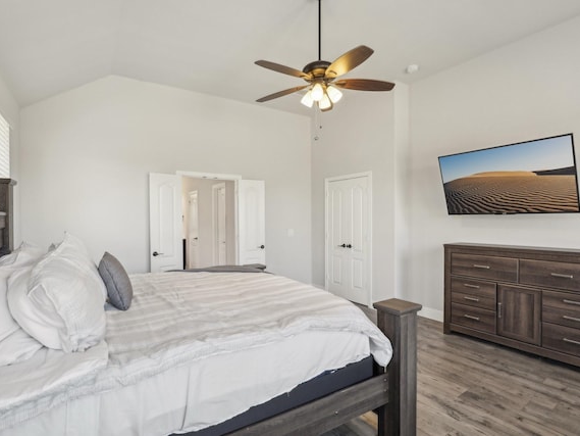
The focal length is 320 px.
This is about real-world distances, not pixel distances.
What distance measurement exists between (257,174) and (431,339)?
3434mm

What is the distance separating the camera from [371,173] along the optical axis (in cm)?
468

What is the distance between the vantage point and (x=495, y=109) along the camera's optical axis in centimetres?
361

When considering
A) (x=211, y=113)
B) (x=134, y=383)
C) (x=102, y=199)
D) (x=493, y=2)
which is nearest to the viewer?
(x=134, y=383)

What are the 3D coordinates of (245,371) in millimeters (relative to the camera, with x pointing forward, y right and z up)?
(1397, -195, -664)

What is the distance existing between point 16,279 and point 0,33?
2020 millimetres

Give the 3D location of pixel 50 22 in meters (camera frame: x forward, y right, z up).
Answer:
(2.38, -1.77, 1.44)

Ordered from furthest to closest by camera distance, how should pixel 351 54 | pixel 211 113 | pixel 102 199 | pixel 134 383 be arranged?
pixel 211 113 > pixel 102 199 > pixel 351 54 > pixel 134 383

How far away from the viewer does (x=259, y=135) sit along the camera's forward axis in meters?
5.33

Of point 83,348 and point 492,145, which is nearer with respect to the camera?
point 83,348

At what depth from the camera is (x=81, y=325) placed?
4.05 ft

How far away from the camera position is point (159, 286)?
8.17ft

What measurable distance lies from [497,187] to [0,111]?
190 inches

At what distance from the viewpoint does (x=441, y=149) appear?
4126 millimetres

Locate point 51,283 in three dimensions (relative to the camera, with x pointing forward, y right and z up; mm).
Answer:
(1203, -892, -244)

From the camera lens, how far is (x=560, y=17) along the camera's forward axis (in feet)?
9.94

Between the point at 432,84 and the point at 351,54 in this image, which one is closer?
the point at 351,54

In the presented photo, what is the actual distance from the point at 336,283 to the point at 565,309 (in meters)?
3.02

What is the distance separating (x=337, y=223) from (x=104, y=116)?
363cm

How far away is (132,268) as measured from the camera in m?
4.26

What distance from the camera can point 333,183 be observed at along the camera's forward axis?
212 inches

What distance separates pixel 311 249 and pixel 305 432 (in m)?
4.39

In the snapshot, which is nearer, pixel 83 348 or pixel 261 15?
pixel 83 348
